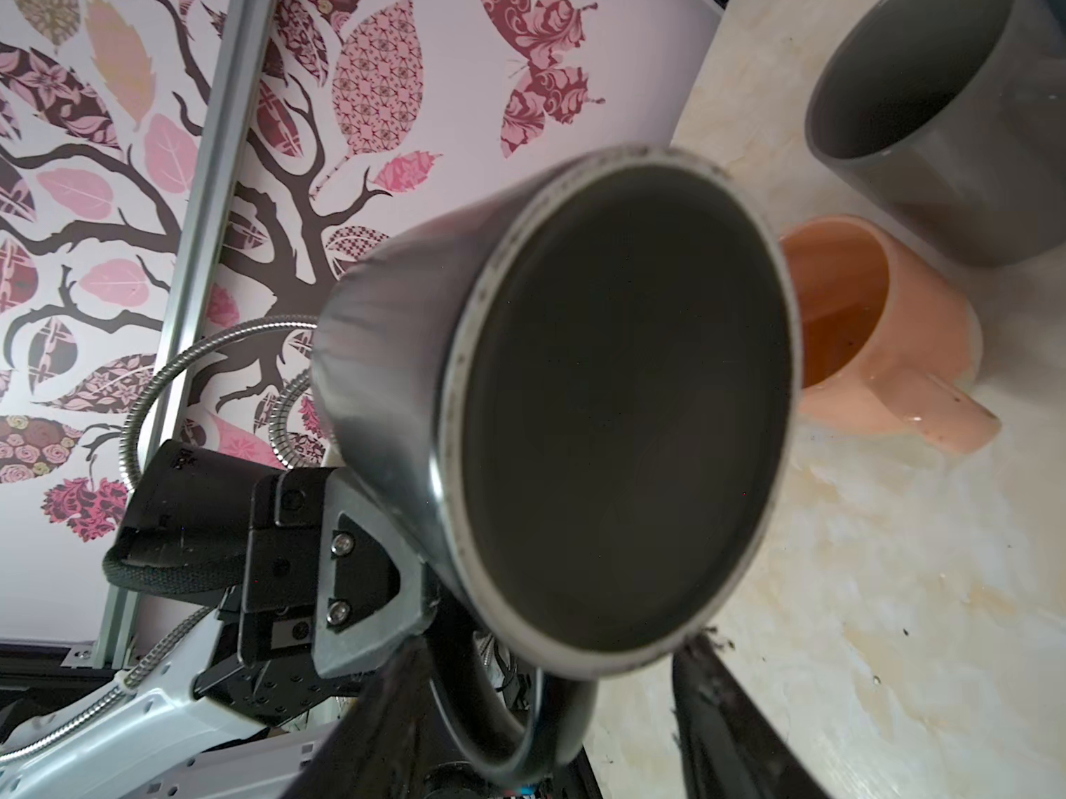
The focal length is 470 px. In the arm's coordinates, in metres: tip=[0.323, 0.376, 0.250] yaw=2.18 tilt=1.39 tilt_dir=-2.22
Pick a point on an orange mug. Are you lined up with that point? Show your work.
Orange mug: pixel (891, 335)
Spot straight below the gripper: (1049, 743)
Offset right in the picture ≈ 0.053 m (measured in the arm's xy plane; from this camera angle, the point appears left of the landing spot)
Offset up in the picture ≈ 0.116 m
Picture right, in the arm's axes = (cos(yaw), sin(yaw)) = (cos(2.18), sin(2.18)) = (-0.572, 0.820)
Picture up, in the arm's axes = (-sin(yaw), cos(yaw)) = (-0.820, -0.572)
Move = offset right × picture right + offset up × picture up = 0.053 × (-0.572, 0.820) + 0.116 × (-0.820, -0.572) = (-0.125, -0.023) m
Target = tip + move = (0.323, 0.376) + (-0.125, -0.023) = (0.198, 0.353) m
Length of the move = √((-0.125)² + (-0.023)²) = 0.127 m
Lined up (within 0.02 m)? 0.127 ≥ 0.02, so no
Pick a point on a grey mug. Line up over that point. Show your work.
Grey mug: pixel (989, 134)
Spot straight below the gripper: (1049, 743)
Offset right in the picture ≈ 0.117 m (measured in the arm's xy plane; from this camera angle, the point appears left of the landing spot)
Offset up in the picture ≈ 0.156 m
Picture right, in the arm's axes = (cos(yaw), sin(yaw)) = (cos(2.18), sin(2.18)) = (-0.572, 0.820)
Picture up, in the arm's axes = (-sin(yaw), cos(yaw)) = (-0.820, -0.572)
Move = offset right × picture right + offset up × picture up = 0.117 × (-0.572, 0.820) + 0.156 × (-0.820, -0.572) = (-0.195, 0.007) m
Target = tip + move = (0.323, 0.376) + (-0.195, 0.007) = (0.128, 0.383) m
Length of the move = √((-0.195)² + 0.007²) = 0.195 m
Lined up before moving (within 0.02 m)? 0.195 ≥ 0.02, so no
